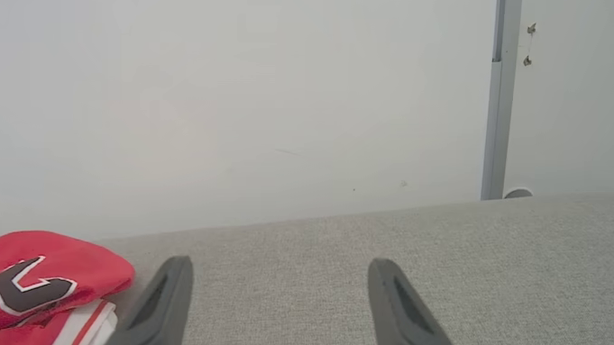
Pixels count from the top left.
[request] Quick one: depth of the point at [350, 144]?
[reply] Roughly 22.6 inches.
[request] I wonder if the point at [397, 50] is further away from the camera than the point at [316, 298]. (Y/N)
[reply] Y.
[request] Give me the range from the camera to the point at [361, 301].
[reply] Roughly 11.7 inches.
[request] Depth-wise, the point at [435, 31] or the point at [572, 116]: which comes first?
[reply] The point at [435, 31].
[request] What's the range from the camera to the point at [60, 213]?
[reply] Roughly 22.7 inches.
